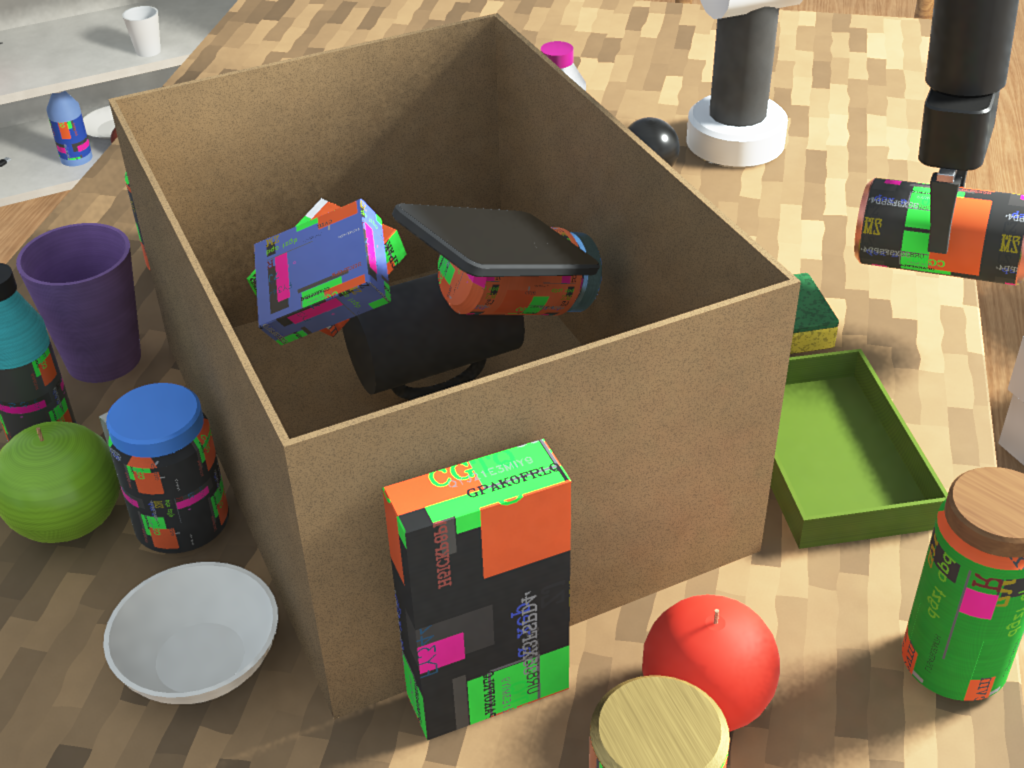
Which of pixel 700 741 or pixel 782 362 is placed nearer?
pixel 700 741

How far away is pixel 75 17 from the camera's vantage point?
2752 mm

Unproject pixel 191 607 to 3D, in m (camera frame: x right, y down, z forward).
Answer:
(-0.203, 0.142, 0.820)

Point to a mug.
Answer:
(424, 340)

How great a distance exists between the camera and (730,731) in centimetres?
75.3

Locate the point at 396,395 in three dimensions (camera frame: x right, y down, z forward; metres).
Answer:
(-0.088, 0.009, 0.986)

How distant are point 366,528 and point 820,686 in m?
0.298

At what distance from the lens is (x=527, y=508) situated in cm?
66.4

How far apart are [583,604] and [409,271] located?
0.398 meters

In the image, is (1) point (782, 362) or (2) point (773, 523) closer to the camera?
(1) point (782, 362)

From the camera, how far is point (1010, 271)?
93.4cm

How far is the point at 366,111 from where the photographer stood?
3.258 feet

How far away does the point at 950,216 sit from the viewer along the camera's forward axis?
912 mm

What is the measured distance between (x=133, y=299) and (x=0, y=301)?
0.468 feet

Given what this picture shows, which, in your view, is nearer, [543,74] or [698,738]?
[698,738]

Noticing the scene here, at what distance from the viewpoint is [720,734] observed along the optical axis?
1.997ft

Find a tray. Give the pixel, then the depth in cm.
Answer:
(848, 456), 92.4 cm

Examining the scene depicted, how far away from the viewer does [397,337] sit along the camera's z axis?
0.890 m

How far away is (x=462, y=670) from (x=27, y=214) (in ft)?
7.050
